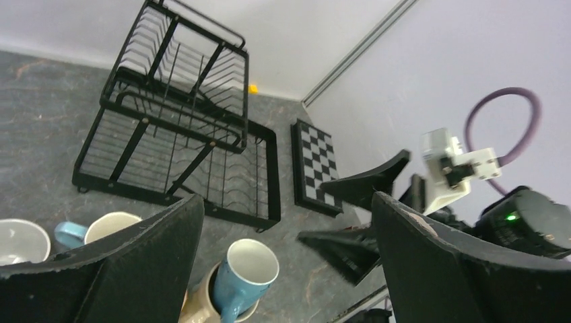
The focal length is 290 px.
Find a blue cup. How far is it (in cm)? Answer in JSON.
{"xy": [248, 270], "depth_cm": 45.2}
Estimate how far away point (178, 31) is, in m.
0.695
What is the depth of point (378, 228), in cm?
13.5
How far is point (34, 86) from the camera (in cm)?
55.3
